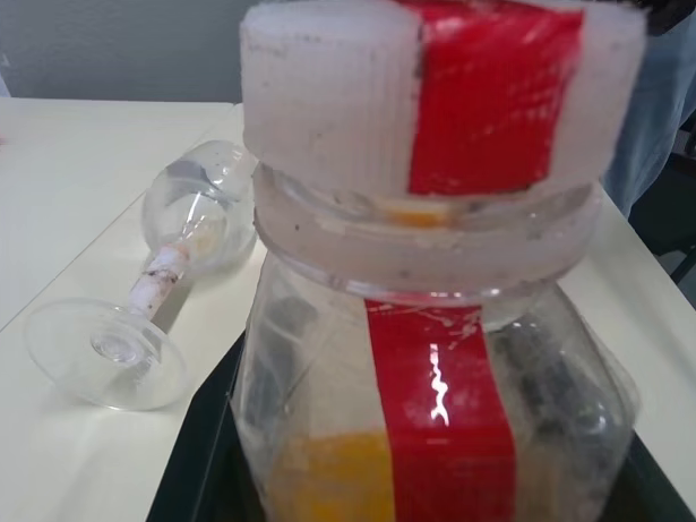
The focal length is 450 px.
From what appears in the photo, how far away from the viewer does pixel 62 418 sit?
224 mm

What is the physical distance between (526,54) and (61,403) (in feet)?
0.847

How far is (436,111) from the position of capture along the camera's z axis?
0.089m

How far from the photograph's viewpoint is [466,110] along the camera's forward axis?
0.296ft

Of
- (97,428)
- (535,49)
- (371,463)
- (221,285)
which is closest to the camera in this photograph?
(371,463)

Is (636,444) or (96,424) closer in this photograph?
(636,444)

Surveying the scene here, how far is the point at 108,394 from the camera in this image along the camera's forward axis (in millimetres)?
223

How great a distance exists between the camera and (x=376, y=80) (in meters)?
0.086

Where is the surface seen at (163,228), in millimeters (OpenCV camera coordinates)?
(-113, -20, 278)

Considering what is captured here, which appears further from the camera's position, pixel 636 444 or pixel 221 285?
pixel 221 285

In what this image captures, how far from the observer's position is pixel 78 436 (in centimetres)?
21.5

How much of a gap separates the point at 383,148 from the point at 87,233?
13.87 inches

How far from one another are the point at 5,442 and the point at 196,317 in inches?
4.33

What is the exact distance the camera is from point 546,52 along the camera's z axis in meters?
0.095

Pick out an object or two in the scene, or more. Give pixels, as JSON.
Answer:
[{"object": "toppled wine glass", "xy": [153, 294]}]

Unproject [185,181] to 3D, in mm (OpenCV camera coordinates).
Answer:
(-103, -50, 287)

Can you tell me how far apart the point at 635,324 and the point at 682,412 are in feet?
0.203

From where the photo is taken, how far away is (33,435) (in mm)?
216
